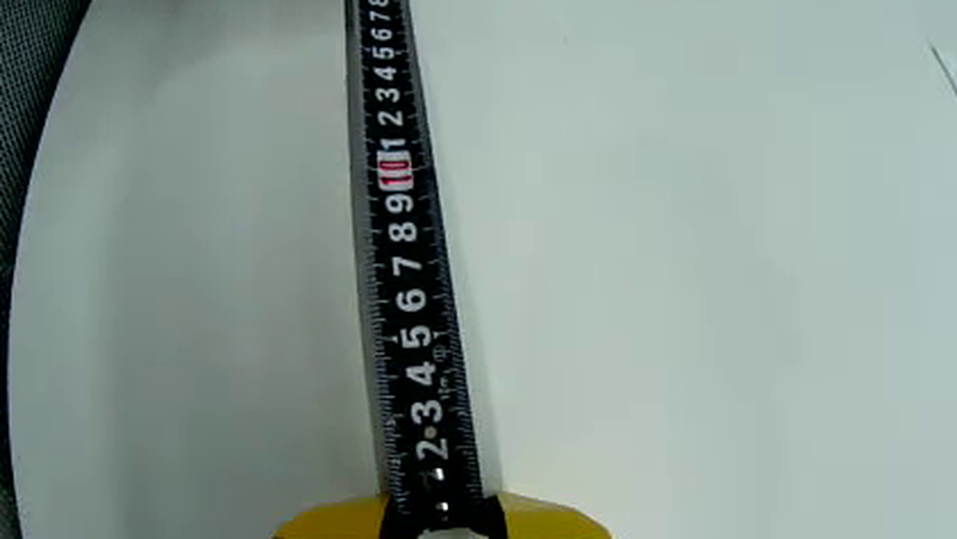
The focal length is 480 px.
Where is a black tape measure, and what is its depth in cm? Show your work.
Pixel: (408, 303)
Opposite edges: (359, 244), (442, 233)
Apparent size = √((442 - 359)² + (244 - 233)²) = 84 px
Physical size ≈ 2.3 cm
Distance from the camera = focal length × physical size / apparent size = 480 × 2.3 / 84 = 13.1 cm
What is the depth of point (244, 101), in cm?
16.6
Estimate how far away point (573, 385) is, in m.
0.13
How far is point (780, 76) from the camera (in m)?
0.17
